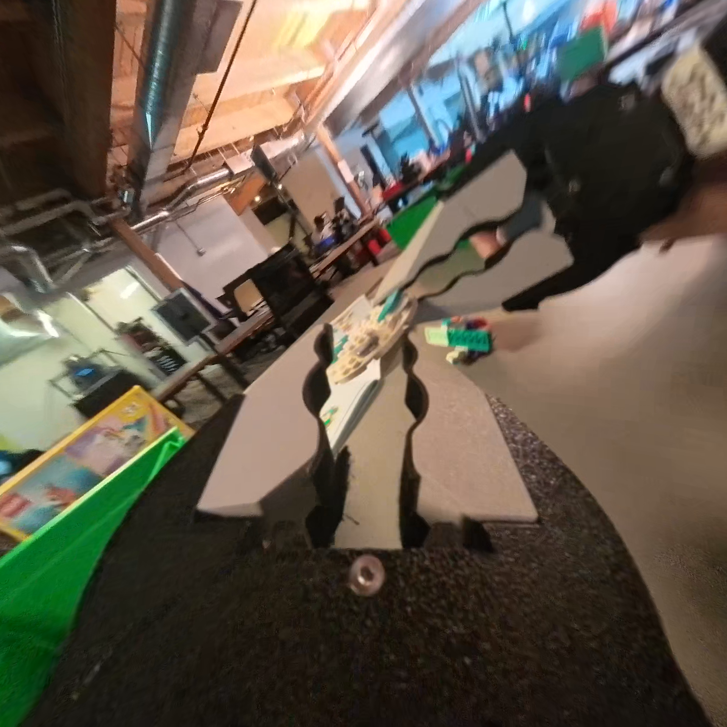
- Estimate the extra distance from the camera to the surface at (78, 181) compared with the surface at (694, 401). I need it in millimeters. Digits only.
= 3612
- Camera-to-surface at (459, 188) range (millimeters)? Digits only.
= 154
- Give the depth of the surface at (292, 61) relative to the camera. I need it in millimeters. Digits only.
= 4890
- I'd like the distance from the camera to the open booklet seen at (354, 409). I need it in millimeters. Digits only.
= 313
